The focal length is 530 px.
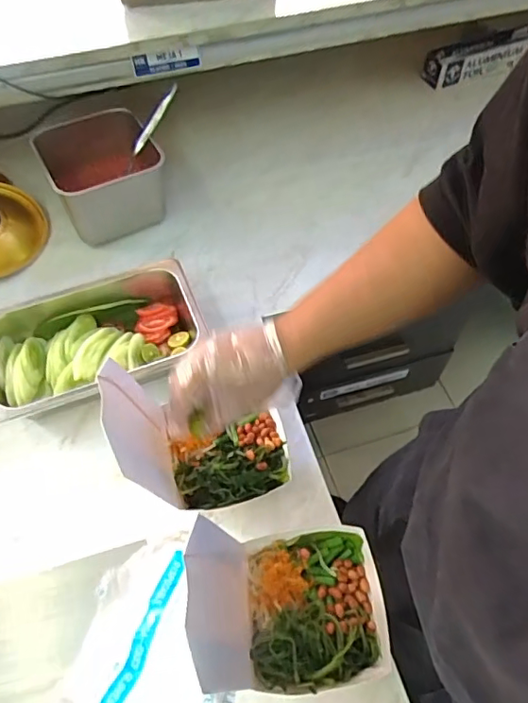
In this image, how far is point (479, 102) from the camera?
1.046m

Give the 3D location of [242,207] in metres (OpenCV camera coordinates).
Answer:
(-0.035, -0.227, 0.834)

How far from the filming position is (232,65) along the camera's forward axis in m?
0.785

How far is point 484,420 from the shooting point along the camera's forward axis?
0.355m

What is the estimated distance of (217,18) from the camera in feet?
2.377

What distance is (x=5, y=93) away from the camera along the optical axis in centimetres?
68.4

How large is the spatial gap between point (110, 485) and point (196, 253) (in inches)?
14.08

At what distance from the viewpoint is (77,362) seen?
614 mm

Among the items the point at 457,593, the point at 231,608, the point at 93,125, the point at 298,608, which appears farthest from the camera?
the point at 93,125

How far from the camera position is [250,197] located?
0.844 metres

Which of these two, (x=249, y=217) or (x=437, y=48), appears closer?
(x=249, y=217)

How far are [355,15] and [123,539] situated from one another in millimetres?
764

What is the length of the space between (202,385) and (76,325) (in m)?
0.274

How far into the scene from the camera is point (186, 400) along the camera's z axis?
47.0 cm

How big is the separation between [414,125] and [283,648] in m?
0.938

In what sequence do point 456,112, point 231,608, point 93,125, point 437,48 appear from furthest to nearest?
point 456,112
point 437,48
point 93,125
point 231,608

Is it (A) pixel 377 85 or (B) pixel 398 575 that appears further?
(A) pixel 377 85

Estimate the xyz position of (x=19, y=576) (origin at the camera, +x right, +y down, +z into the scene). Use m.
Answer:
(-0.249, 0.229, 0.530)

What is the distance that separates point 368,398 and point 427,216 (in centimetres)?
75.1

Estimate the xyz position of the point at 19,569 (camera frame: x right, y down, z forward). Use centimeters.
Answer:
(-25.1, 22.3, 53.4)

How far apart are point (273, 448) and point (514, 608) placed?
0.327m

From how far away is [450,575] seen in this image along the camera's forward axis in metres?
0.303

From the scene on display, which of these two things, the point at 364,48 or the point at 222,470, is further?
the point at 364,48
